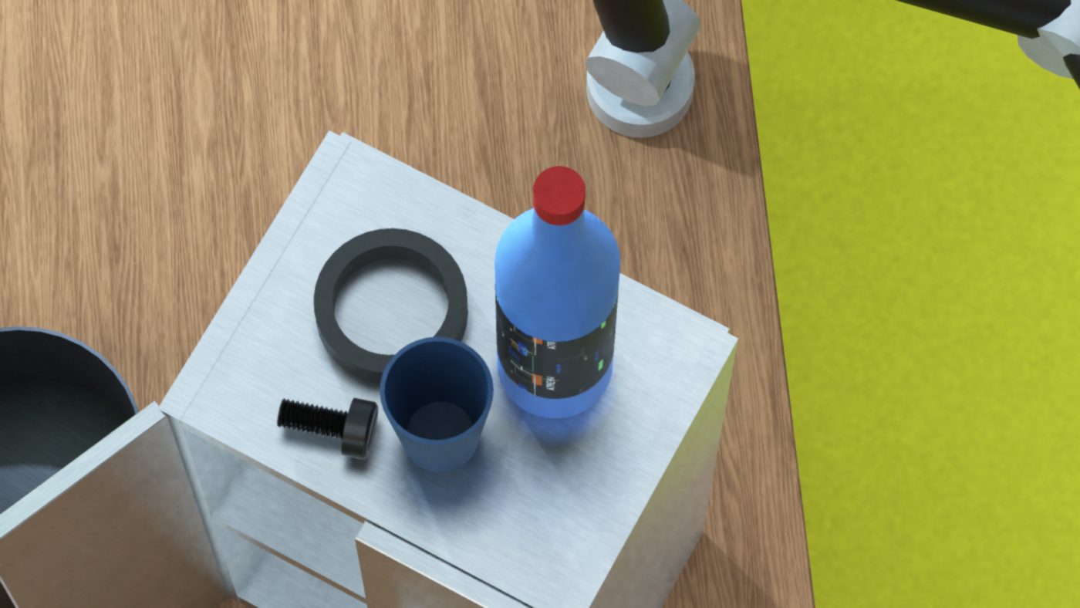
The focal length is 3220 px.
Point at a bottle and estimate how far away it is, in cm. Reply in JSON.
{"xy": [556, 300], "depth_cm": 191.5}
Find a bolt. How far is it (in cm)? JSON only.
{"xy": [334, 423], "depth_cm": 207.3}
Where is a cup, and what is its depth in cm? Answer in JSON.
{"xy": [437, 400], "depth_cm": 210.1}
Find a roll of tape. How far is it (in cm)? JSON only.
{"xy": [369, 253], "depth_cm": 212.4}
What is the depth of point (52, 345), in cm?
251.2
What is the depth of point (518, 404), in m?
2.105
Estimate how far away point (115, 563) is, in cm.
227.3
